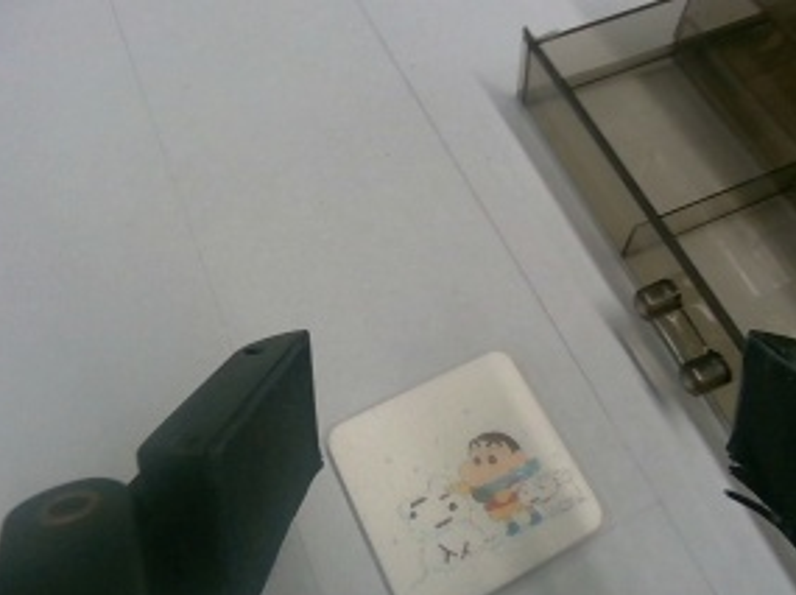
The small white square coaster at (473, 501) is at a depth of 16.0 centimeters.
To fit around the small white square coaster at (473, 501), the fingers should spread 5.7 centimeters.
